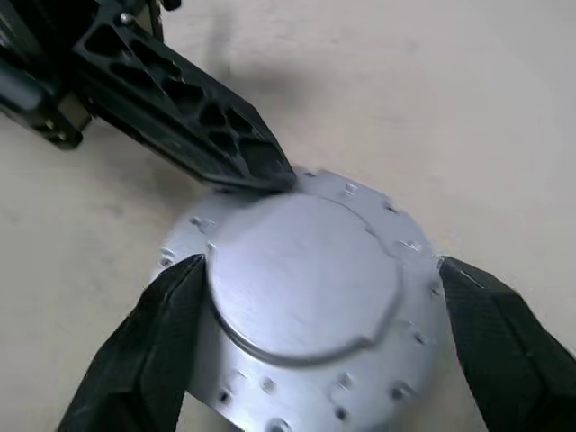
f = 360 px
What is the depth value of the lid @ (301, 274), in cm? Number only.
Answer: 9.8
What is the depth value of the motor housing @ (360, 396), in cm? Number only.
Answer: 8.1
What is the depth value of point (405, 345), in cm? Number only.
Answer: 8.8
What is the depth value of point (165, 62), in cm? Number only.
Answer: 11.3
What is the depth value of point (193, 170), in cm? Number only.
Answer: 12.0
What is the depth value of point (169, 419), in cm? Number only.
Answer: 7.0
